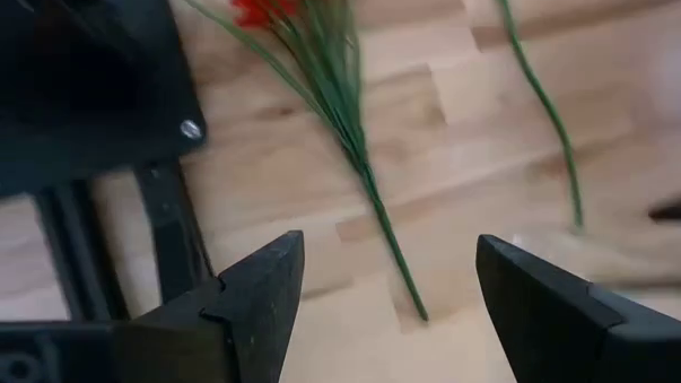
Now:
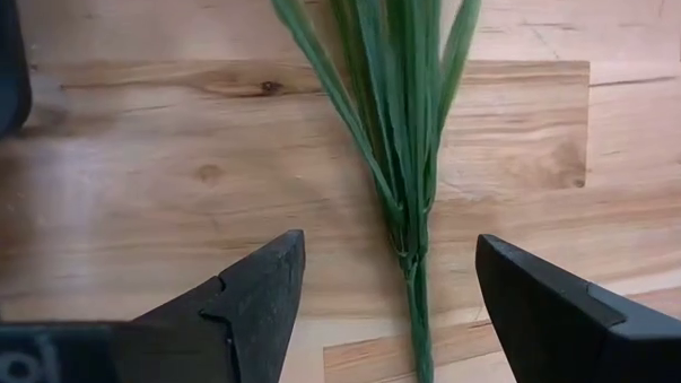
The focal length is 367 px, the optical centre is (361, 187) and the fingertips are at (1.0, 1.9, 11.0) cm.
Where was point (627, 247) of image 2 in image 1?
[483, 149]
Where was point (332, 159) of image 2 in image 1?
[318, 135]
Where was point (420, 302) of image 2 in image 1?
[376, 195]
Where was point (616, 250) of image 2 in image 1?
[476, 151]
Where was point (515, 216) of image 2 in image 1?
[412, 143]
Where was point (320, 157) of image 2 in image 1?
[313, 135]
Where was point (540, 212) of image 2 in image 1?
[425, 140]
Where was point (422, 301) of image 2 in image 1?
[377, 194]
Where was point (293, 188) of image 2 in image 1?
[305, 150]
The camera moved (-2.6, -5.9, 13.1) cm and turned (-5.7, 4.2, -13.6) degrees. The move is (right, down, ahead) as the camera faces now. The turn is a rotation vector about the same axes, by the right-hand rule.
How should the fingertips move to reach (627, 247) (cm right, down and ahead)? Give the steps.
In image 1: (483, 149)
Lens distortion: small
With the camera's turn undone = (483, 149) rotated by (5.7, -4.2, 13.6) degrees = (465, 140)
Disparity in x = 465 - 627 = -162 px
Pixels from centre = 465 - 361 = 104 px
Depth = (focal length × move right - pixels from centre × move ahead) / disparity = (367 × (-2.6) - 104 × 13.1) / (-162) = (-954.2 - 1362.4) / (-162) = -2316.6 / (-162) = 14.3 cm
Right of the camera = (x - centre x) × depth / focal length = (627 - 361) × 14.3 / 367 = 10.4 cm
Down from the camera = (y - centre y) × depth / focal length = (247 - 187) × 14.3 / 367 = 2.3 cm
Offset = (right, down, depth) - fingertips = (10.4, 2.3, 14.3) - (1.0, 1.9, 11.0) = (9.4, 0.4, 3.3) cm
Between the fingers? no
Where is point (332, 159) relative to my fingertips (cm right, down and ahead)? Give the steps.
In image 1: (318, 135)
Lens distortion: small
With the camera's turn undone = (318, 135) rotated by (5.7, -4.2, 13.6) degrees = (308, 84)
Disparity in y = 84 - 159 = -75 px
Pixels from centre = 84 - 187 = -103 px
Depth = (focal length × move down - pixels from centre × move ahead) / disparity = (367 × (-5.9) - (-103) × 13.1) / (-75) = (-2165.3 - (-1349.3)) / (-75) = -816 / (-75) = 10.9 cm
Right of the camera = (x - centre x) × depth / focal length = (332 - 361) × 10.9 / 367 = -0.9 cm
Down from the camera = (y - centre y) × depth / focal length = (159 - 187) × 10.9 / 367 = -0.8 cm
Offset = (right, down, depth) - fingertips = (-0.9, -0.8, 10.9) - (1.0, 1.9, 11.0) = (-1.9, -2.7, -0.1) cm
Between the fingers? no
